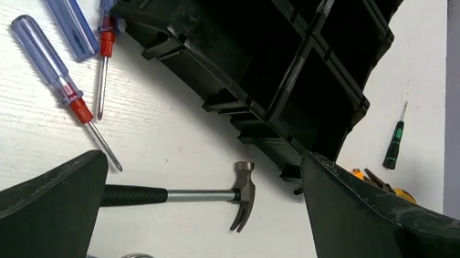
the screwdrivers at (58, 75) less than 50 centimeters from the end effector fingertips
=> yes
